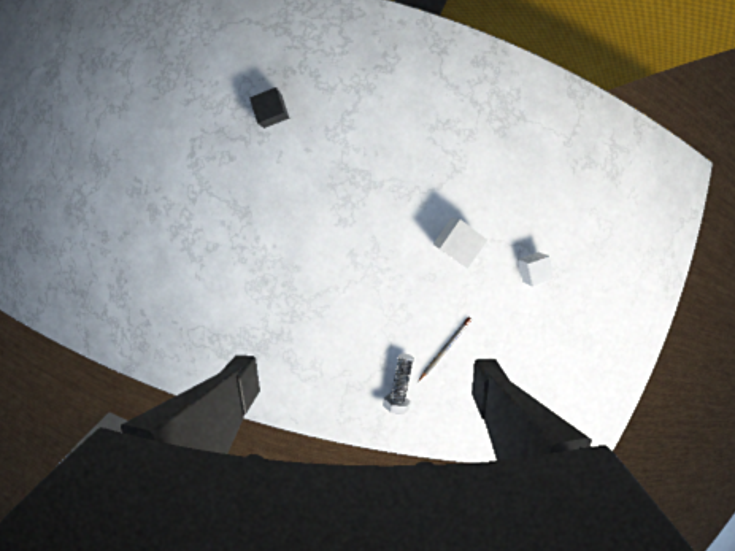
What distance is the block near <269, 107> from the camera at (cm)?
37.0

What distance is the bolt near <400, 386> from the camera at (cm)?
44.9

What distance is pixel <86, 57> from the camera at (cm)?
37.0

